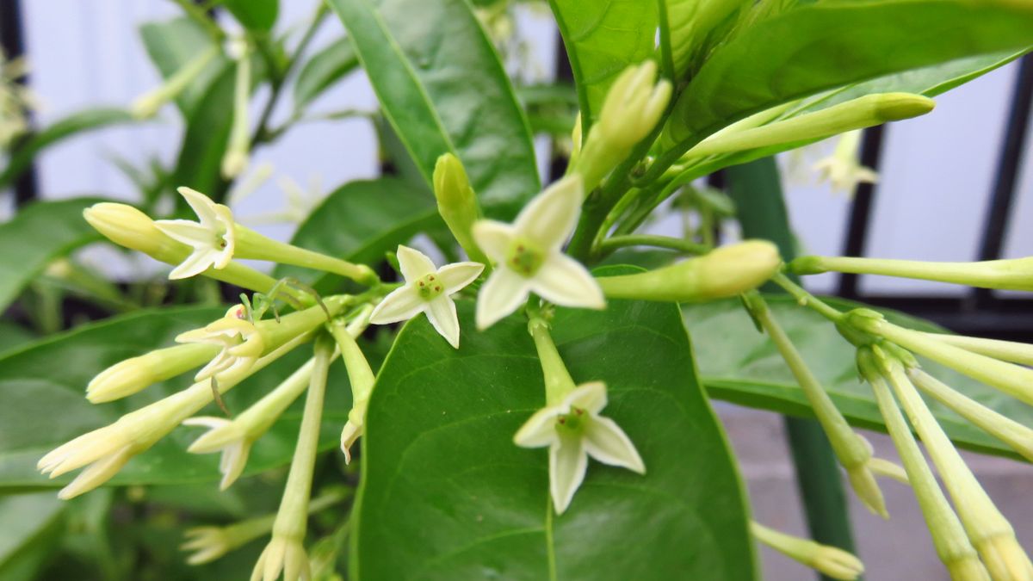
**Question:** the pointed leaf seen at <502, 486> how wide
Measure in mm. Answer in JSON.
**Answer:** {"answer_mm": 28}

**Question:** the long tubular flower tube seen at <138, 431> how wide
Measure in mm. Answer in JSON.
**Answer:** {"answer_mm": 3}

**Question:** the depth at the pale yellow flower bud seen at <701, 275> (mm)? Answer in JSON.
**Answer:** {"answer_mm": 66}

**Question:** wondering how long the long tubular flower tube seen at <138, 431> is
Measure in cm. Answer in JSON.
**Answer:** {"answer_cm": 2.5}

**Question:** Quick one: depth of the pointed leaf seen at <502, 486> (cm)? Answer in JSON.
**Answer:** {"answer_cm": 7.1}

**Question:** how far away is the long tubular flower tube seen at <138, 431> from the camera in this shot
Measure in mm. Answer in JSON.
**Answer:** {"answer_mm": 80}

